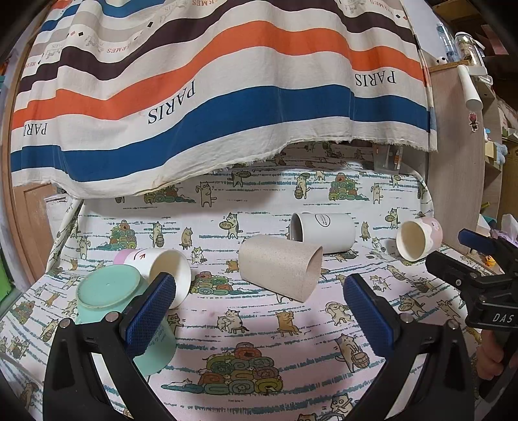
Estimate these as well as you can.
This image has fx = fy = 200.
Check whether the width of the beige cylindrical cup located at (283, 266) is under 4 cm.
No
